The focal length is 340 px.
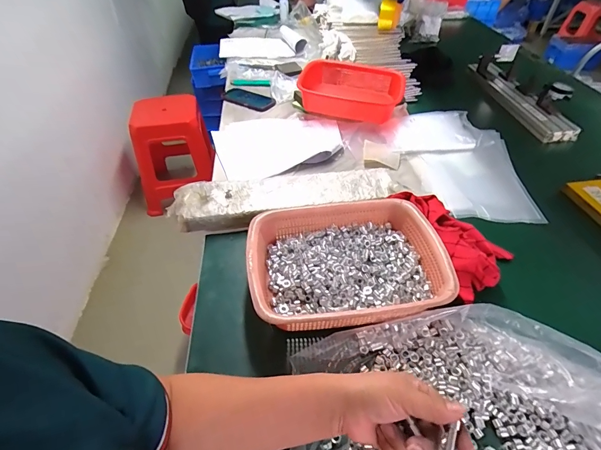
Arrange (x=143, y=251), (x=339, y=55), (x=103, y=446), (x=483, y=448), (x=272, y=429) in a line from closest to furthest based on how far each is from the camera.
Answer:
(x=103, y=446)
(x=272, y=429)
(x=483, y=448)
(x=339, y=55)
(x=143, y=251)

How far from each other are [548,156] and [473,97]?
384mm

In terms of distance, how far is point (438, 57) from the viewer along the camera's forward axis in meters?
1.087

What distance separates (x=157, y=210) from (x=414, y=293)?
1.488 metres

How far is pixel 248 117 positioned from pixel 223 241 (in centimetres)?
47.0

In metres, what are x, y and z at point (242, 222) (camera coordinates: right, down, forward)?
(-0.111, -0.006, 0.641)

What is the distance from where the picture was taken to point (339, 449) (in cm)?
38.9

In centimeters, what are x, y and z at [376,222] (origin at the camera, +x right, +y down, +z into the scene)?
(13.7, -0.5, 60.6)

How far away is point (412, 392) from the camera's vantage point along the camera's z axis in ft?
1.070

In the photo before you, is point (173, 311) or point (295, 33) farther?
point (173, 311)

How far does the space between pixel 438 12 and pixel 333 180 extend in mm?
1163

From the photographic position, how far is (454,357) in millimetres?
449

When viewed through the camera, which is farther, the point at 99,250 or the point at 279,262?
the point at 99,250

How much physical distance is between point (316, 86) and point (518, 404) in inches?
37.02

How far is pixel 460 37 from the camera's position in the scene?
169.5 cm

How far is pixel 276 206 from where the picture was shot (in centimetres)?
64.5

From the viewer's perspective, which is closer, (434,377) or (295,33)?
(434,377)

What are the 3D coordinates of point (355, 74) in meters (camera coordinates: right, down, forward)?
(0.184, -0.507, 1.128)

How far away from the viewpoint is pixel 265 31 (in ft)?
5.025

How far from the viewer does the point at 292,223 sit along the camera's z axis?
1.932 feet

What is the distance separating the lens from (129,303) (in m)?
1.658

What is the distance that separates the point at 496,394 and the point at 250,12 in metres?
1.878

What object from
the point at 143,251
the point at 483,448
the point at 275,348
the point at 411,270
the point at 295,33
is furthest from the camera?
the point at 143,251
